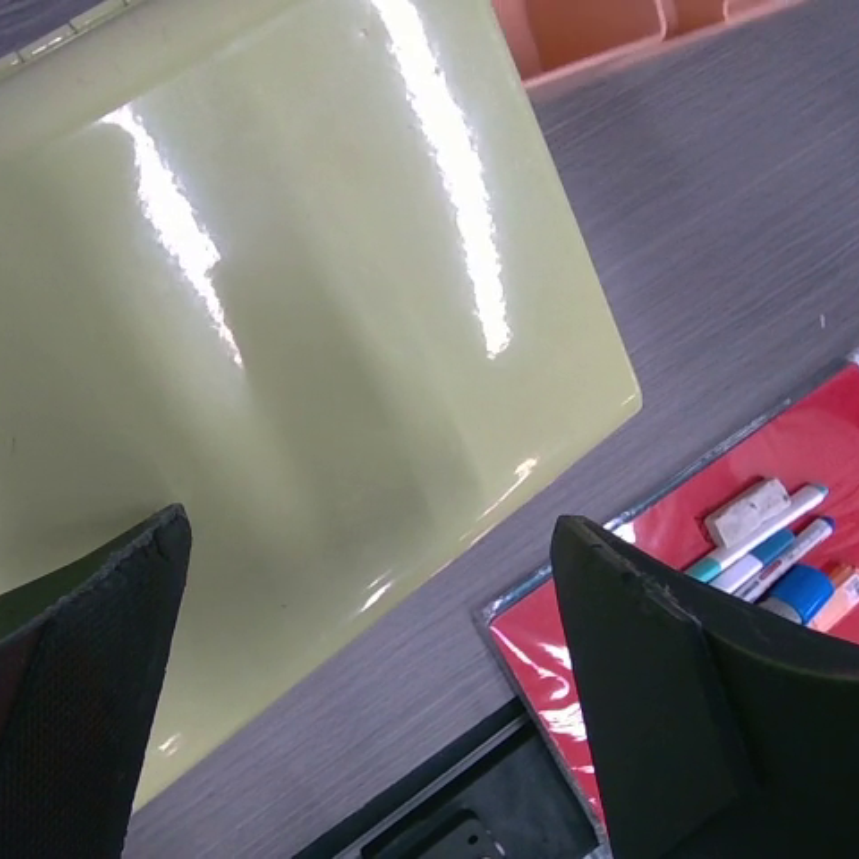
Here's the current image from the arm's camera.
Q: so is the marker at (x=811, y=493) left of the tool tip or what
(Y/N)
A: N
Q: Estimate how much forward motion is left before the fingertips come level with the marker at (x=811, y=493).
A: around 17.0 centimeters
